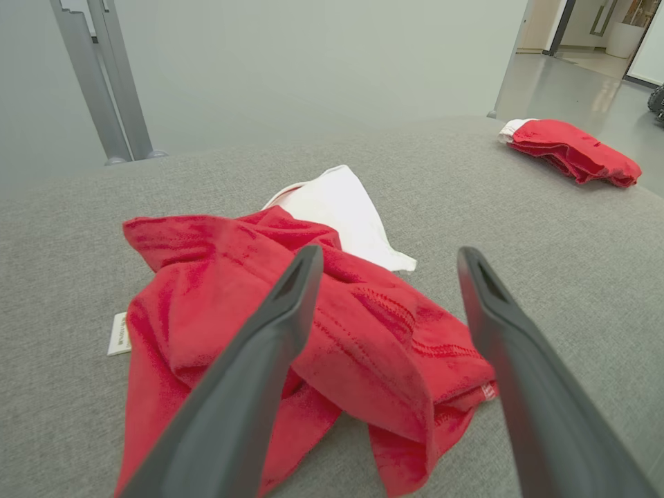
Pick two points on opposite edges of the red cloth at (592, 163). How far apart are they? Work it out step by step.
Actual span ≈ 16.7 cm
Edge pixels: (522, 125), (631, 184)
Span in the image = √((631 - 522)² + (184 - 125)²) = 124 px
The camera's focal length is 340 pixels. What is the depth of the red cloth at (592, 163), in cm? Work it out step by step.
Distance = focal length × actual span / span in the image = 340 × 16.7 / 124 = 45.8 cm
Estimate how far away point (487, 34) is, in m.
0.92
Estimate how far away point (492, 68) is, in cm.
101.8
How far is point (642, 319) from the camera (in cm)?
27.6
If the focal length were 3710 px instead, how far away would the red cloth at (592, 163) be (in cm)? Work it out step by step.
Distance = focal length × actual span / span in the image = 3710 × 16.7 / 124 = 499.7 cm
